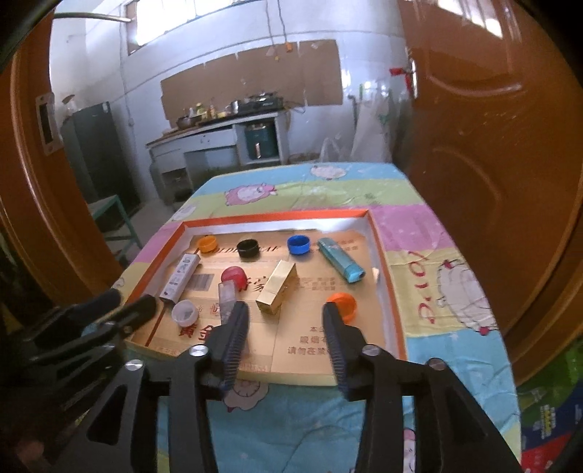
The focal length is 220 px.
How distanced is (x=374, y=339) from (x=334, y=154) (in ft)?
4.010

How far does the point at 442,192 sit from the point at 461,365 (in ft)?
2.339

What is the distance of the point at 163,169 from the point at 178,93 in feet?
2.806

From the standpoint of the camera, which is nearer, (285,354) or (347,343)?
(347,343)

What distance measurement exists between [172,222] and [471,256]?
79.4cm

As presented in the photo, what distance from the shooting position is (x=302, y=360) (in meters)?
0.181

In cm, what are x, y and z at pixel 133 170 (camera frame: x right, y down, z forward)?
(-194.2, -99.3, 222.4)

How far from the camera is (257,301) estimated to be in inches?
8.53

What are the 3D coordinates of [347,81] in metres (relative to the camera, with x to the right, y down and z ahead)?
(0.521, -1.471, 1.516)

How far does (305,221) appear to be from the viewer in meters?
0.324

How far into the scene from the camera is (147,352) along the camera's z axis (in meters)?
0.178

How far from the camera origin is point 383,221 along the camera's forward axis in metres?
0.332

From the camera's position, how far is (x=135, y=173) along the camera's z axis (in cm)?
225.7

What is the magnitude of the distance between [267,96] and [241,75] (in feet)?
1.904

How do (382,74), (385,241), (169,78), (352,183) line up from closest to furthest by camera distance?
(385,241), (352,183), (382,74), (169,78)

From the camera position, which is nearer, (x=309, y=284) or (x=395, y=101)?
(x=309, y=284)

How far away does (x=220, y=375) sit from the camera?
69 mm

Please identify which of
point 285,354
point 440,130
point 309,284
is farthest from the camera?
point 440,130

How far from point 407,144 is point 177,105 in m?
2.159

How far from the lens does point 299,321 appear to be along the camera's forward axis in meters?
0.212

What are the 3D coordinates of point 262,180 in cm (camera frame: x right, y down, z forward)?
(-6.1, -17.1, 53.8)

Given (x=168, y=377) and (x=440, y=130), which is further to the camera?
(x=440, y=130)

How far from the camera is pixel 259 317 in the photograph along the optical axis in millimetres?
221
